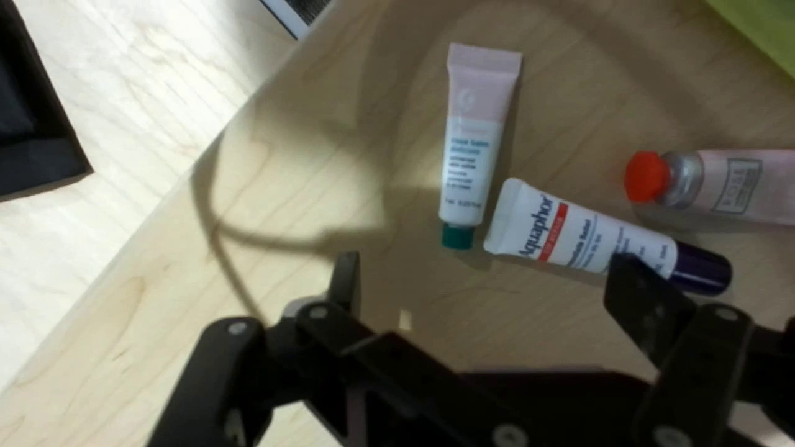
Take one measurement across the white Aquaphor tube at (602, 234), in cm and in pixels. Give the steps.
Physical size ≈ 8.5 cm
Opposite edges: (494, 214), (725, 258)
Apparent size = √((725 − 494)² + (258 − 214)²) = 235 px
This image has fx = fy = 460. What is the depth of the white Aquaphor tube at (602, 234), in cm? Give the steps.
Depth = focal length × physical size / apparent size = 460 × 8.5 / 235 = 16.6 cm
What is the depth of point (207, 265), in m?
0.183
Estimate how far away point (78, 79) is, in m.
0.239
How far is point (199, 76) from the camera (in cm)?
23.5
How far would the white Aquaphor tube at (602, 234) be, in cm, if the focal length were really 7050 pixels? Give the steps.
Depth = focal length × physical size / apparent size = 7050 × 8.5 / 235 = 255.0 cm
